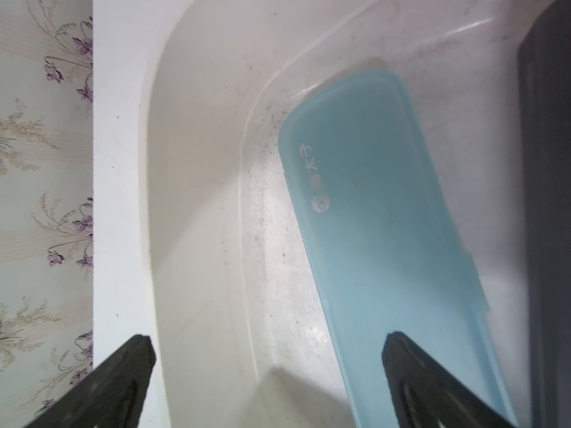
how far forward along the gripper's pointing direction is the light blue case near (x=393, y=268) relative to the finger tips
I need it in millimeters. 44
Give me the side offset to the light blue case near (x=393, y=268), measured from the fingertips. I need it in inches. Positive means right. 2.7
